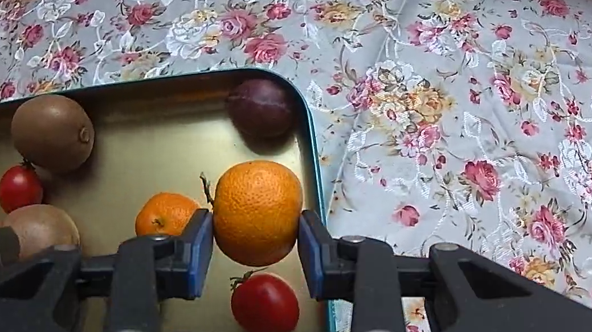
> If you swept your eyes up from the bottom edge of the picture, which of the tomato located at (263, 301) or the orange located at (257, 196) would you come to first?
the tomato
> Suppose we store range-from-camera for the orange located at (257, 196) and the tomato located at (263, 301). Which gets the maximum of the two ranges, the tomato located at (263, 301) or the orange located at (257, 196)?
the tomato
